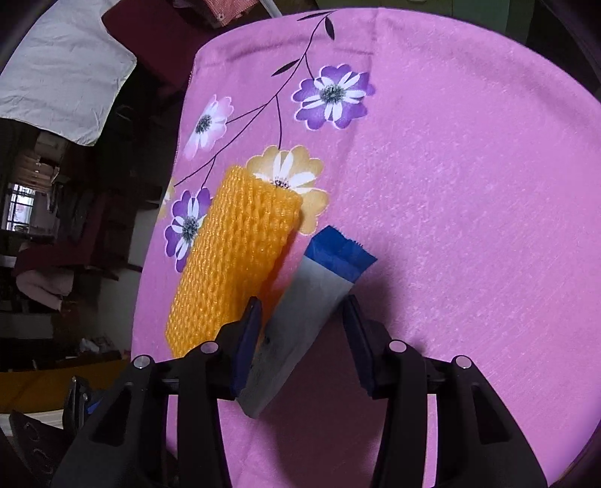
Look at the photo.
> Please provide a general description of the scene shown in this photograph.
A black two-fingered gripper reaches over a pink surface decorated with purple, white and yellow flowers. Between its fingers is a grey strip-like object with a blue end, and a textured orange-yellow object lies beside it. A dim room with dark red furniture is visible in the background on the left.
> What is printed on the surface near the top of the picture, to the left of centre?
A purple and white flower
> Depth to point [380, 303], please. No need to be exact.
12 centimetres
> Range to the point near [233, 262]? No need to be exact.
13 centimetres
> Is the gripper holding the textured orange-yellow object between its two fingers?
No, the textured orange-yellow object is not between the two fingers.
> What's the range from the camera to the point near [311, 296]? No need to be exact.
11 centimetres
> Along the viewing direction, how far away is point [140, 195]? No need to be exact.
125 centimetres
